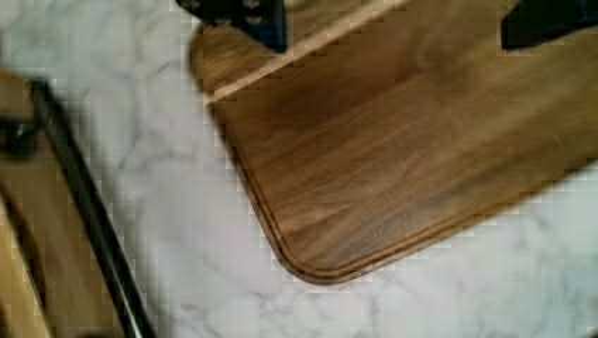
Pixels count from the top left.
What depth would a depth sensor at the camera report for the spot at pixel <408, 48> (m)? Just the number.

0.439

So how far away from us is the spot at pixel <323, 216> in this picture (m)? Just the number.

0.429

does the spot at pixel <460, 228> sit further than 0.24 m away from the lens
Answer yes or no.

Yes.

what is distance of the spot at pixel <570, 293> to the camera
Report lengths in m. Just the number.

0.407

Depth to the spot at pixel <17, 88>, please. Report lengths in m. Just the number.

0.404

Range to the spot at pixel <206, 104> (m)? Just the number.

0.462

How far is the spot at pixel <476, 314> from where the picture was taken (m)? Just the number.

0.414

